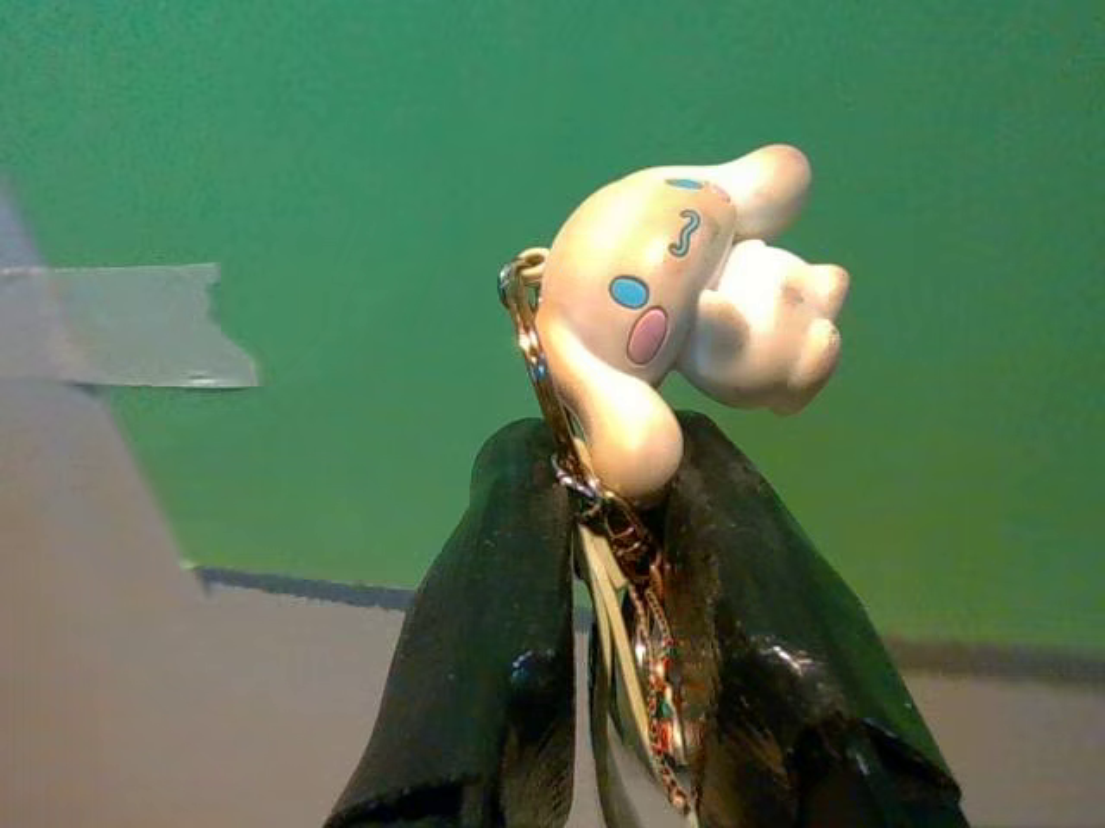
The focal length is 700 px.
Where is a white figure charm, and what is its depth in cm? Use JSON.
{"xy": [662, 280], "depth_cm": 7.9}
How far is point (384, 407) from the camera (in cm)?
22.8
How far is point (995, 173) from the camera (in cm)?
16.0
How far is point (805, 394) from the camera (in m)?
0.088
